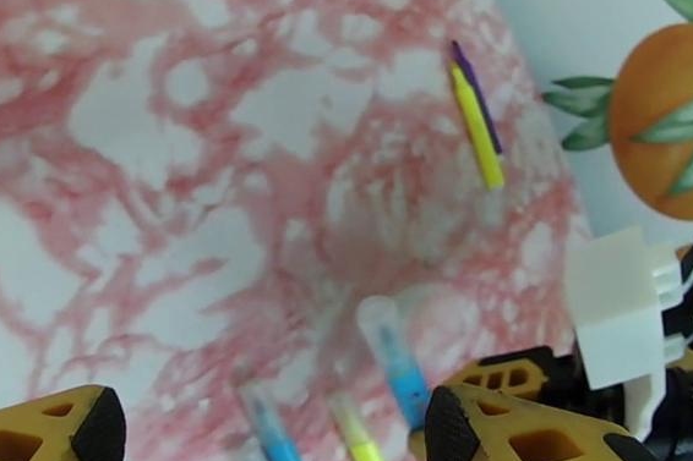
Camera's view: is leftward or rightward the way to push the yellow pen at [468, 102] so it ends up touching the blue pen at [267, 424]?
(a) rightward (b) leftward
b
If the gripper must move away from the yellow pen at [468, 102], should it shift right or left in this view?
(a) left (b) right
a
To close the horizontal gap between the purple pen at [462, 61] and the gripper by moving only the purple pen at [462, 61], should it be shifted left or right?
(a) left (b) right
a
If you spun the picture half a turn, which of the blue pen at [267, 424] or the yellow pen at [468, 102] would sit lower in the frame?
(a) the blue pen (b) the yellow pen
b
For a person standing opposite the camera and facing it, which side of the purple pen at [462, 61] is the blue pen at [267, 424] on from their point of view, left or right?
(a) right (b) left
a
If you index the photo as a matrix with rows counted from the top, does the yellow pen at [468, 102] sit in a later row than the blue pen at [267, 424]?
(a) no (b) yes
a
